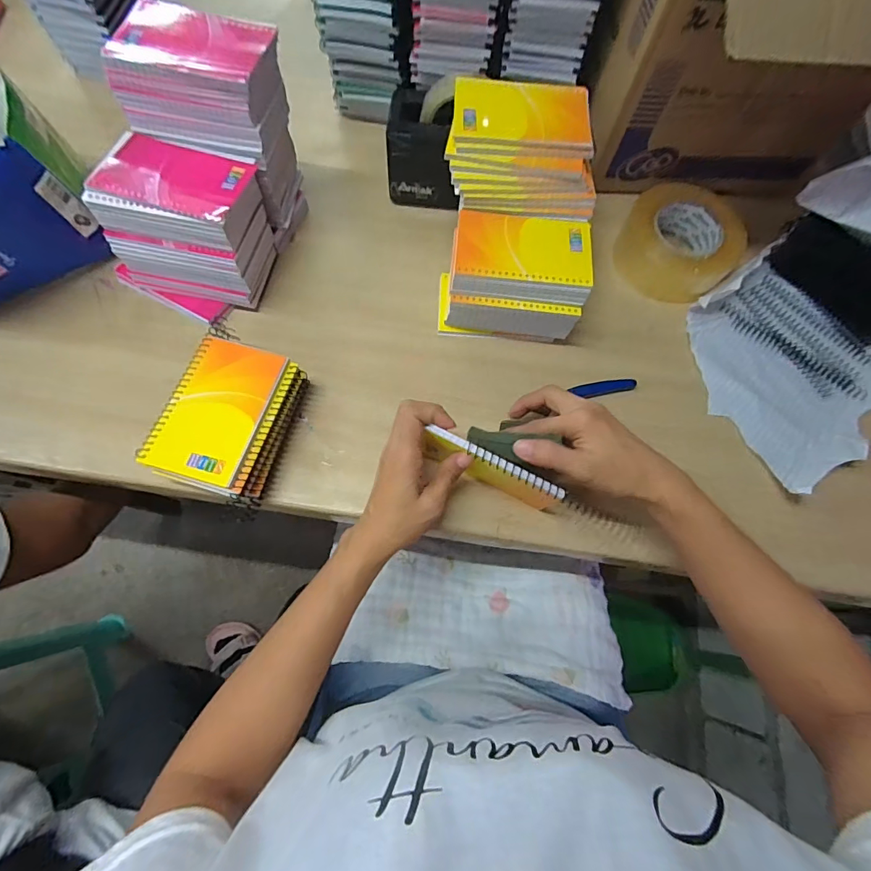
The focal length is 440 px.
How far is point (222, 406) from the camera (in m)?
0.385
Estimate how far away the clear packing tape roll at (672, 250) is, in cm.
50.3
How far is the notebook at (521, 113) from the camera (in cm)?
43.0
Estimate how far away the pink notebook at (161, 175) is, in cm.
40.5
